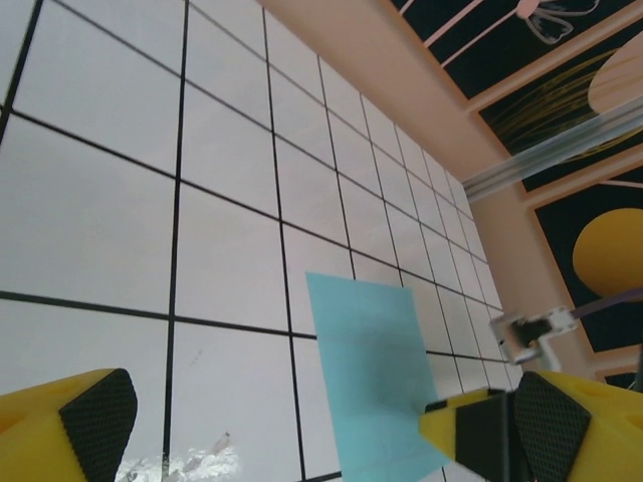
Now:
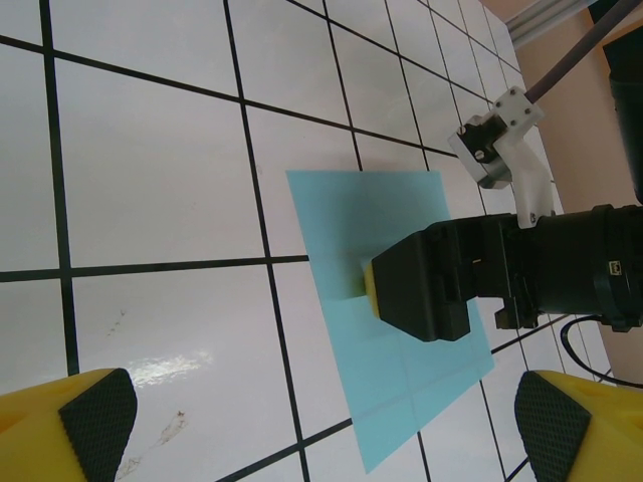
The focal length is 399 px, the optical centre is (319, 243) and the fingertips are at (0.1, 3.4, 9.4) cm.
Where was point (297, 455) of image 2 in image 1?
out of view
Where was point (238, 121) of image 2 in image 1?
[277, 234]
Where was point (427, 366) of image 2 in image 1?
[401, 444]
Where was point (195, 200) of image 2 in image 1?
[248, 284]
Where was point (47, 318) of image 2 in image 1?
[158, 346]
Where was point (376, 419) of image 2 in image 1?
[359, 477]
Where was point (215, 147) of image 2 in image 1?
[262, 249]
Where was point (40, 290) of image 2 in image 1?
[155, 326]
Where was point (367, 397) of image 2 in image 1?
[354, 458]
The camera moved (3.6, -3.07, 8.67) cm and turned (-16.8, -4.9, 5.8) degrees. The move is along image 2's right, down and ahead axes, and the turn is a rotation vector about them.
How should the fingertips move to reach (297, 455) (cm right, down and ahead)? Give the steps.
In image 1: out of view, so can't triangulate
Depth ≈ 20.6 cm
Right of the camera ≈ -1.1 cm
Down from the camera ≈ 11.1 cm
Offset = (right, down, depth) - fingertips = (-1.1, 11.1, 20.6) - (0.1, 3.4, 9.4) = (-1.2, 7.7, 11.2) cm
Would closing now pinch that exact spot? no
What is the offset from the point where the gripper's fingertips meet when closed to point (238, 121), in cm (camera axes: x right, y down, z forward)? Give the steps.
In image 1: (277, 234)
Lens distortion: small
Corrected for the turn = (277, 234) rotated by (16.8, 4.9, -5.8) degrees = (303, 116)
Disparity in x = 303 - 238 = 65 px
Pixels from centre = 303 - 319 = -16 px
Depth = (focal length × move right - pixels from centre × move ahead) / disparity = (399 × 3.6 - (-16) × 8.67) / 65 = (1436.4 - (-138.72)) / 65 = 1575.12 / 65 = 24.2 cm
Right of the camera = (x - centre x) × depth / focal length = (238 - 319) × 24.2 / 399 = -4.9 cm
Down from the camera = (y - centre y) × depth / focal length = (121 - 243) × 24.2 / 399 = -7.4 cm
Offset = (right, down, depth) - fingertips = (-4.9, -7.4, 24.2) - (0.1, 3.4, 9.4) = (-5.0, -10.8, 14.8) cm
Would closing now pinch that exact spot? no
